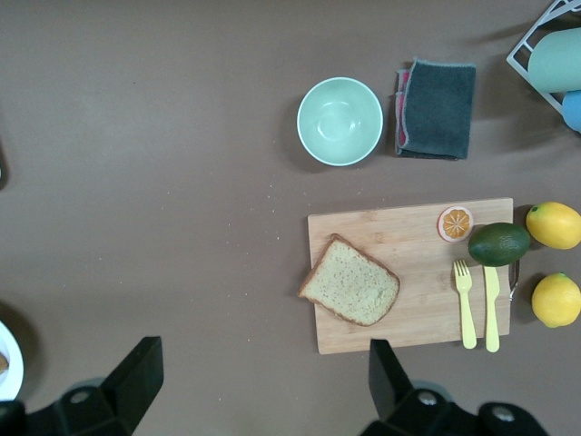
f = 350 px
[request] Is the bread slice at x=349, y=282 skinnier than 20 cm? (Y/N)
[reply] Y
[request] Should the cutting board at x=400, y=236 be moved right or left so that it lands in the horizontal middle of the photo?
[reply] left
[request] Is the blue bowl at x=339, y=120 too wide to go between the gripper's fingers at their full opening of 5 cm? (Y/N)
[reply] Y
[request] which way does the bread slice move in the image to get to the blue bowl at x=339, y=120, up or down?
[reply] up
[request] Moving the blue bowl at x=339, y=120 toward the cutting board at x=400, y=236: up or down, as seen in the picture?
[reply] down
